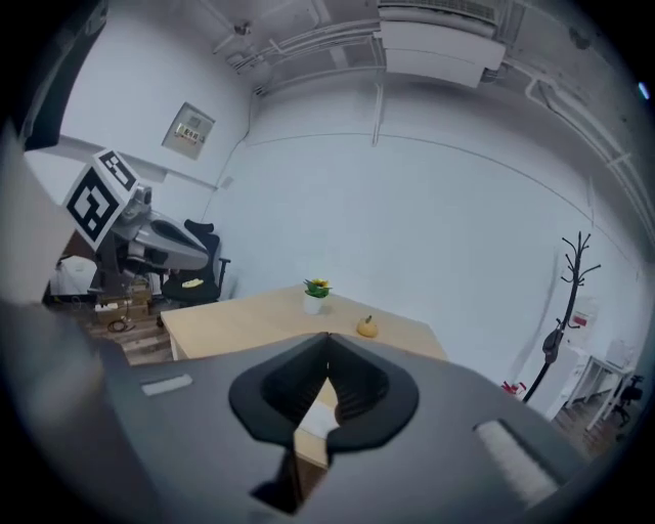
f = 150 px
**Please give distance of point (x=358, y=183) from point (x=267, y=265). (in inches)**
42.2

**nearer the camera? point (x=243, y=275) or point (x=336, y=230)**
point (x=336, y=230)

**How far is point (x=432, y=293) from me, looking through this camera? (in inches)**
35.8

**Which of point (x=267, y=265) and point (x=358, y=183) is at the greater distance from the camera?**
point (x=267, y=265)

